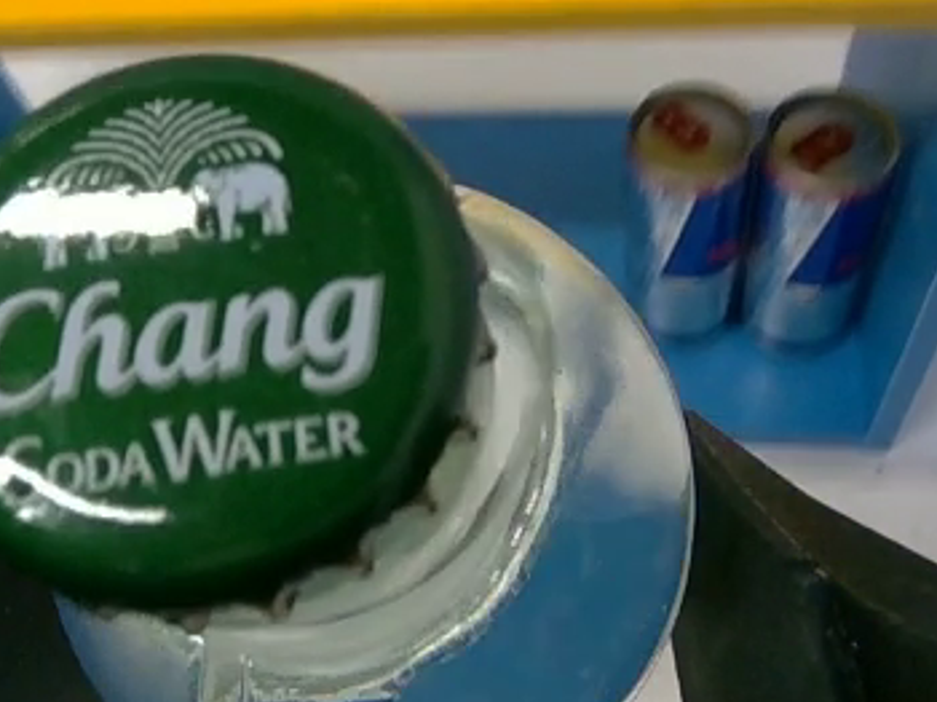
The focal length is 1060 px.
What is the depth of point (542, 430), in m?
0.08
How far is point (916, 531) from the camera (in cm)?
46.1
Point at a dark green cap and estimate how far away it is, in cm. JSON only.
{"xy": [194, 317], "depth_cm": 6.8}
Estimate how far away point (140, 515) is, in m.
0.07
